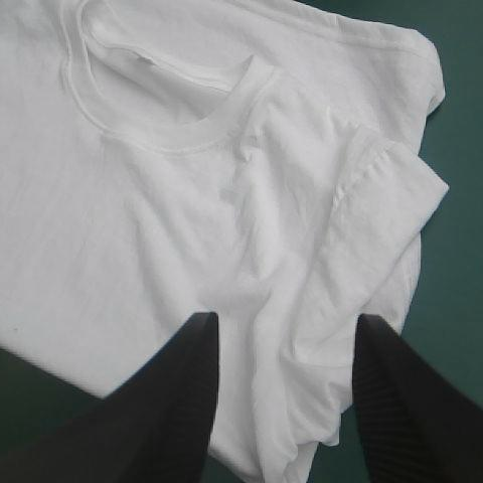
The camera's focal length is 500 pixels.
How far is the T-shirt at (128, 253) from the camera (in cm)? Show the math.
Actual size: about 25.4 cm
Edges: (61, 377), (234, 63)
Size in the image = sqrt((234 - 61)^2 + (377 - 63)^2) = 359 px
Depth = focal length * actual size / size in the image = 500 * 25.4 / 359 = 35.4 cm
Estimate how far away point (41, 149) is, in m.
0.382
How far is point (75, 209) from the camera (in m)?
0.362
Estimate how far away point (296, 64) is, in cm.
38.2
